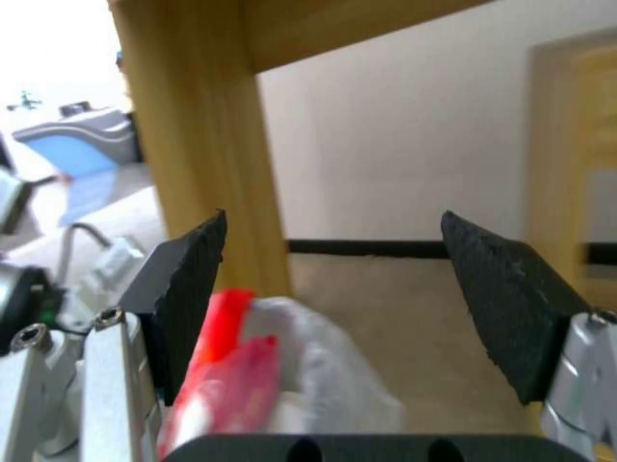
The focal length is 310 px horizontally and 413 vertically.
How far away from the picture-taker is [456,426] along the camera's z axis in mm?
580

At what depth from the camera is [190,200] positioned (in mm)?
602

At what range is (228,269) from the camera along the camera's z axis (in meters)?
0.732
